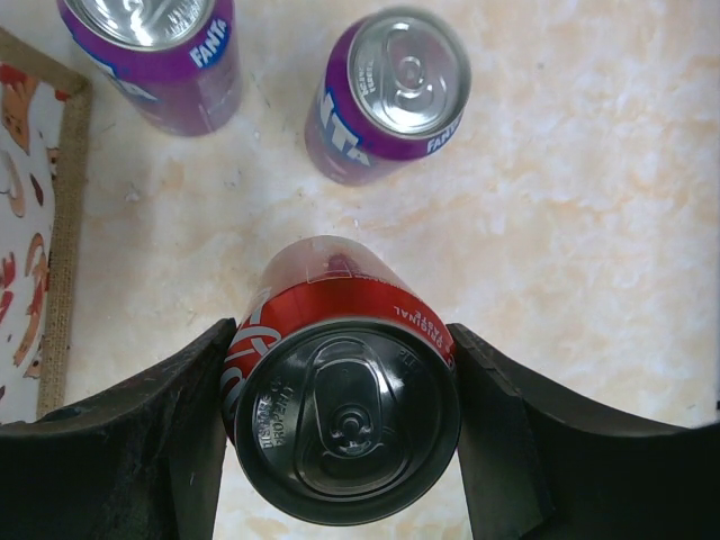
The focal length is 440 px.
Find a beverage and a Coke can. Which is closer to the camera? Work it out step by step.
Beverage: pixel (394, 90), depth ≈ 18.1 cm
Coke can: pixel (341, 404), depth ≈ 10.4 cm
Depths: 10.4 < 18.1
Answer: Coke can
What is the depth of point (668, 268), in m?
0.358
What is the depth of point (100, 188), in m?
0.261
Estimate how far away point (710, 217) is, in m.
0.365
